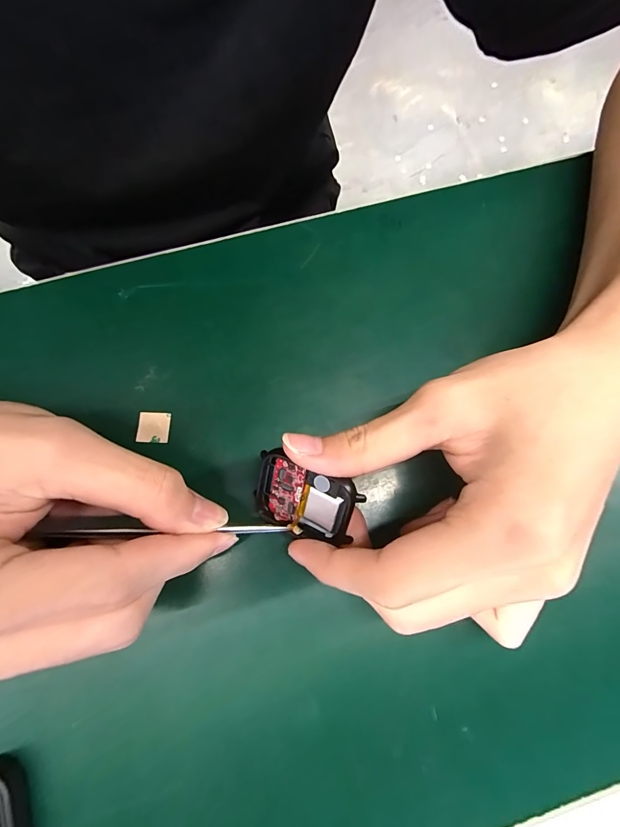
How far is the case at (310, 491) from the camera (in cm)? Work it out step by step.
Edges: (260, 453), (366, 500)
Actual span ≈ 5.0 cm
Span in the image = √((366 − 260)² + (500 − 453)²) = 116 px
Focal length ≈ 360 px
Depth = focal length × actual span / span in the image = 360 × 5.0 / 116 = 15.5 cm
